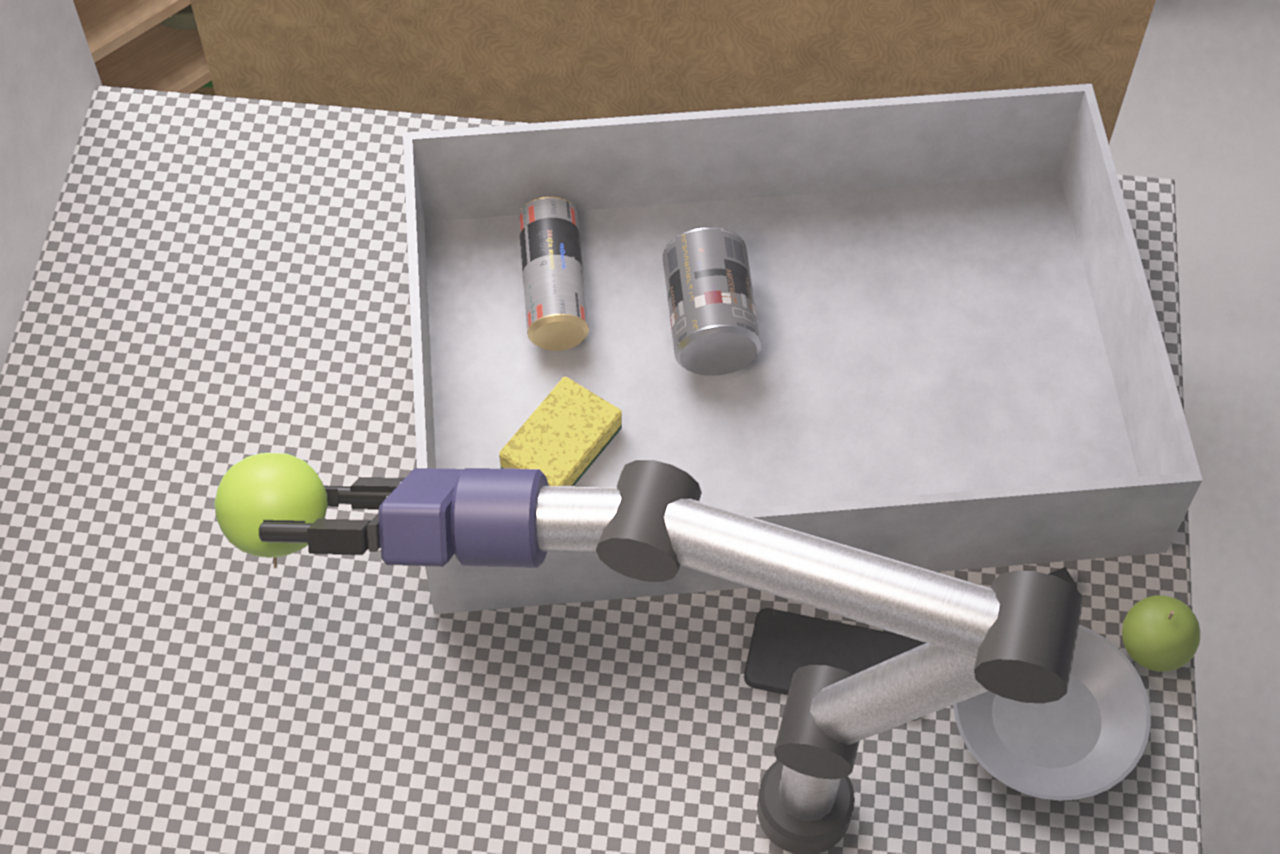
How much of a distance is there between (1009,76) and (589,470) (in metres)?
0.806

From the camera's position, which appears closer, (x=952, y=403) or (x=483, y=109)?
(x=952, y=403)

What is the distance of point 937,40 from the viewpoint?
213.3 cm

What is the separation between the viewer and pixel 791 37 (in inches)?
84.80

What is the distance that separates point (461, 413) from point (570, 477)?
12.3 cm

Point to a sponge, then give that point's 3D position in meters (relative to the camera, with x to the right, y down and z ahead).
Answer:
[563, 434], at (-0.064, 0.006, 1.635)

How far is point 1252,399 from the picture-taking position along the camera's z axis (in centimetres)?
253.8

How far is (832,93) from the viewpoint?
222.4 cm

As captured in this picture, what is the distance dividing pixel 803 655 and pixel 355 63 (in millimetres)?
1037

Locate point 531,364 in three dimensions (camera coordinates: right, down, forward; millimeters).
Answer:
(-94, -54, 1705)

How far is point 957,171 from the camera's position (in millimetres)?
1795

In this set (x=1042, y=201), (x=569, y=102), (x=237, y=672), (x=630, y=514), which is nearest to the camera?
(x=630, y=514)

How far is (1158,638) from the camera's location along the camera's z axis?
1.520 metres

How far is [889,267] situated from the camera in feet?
5.774

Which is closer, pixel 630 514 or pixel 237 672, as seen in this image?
pixel 630 514

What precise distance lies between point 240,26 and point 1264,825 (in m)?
1.477

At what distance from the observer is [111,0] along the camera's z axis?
2.320 meters

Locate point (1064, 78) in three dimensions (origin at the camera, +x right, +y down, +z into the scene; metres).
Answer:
(0.466, -0.383, 2.163)
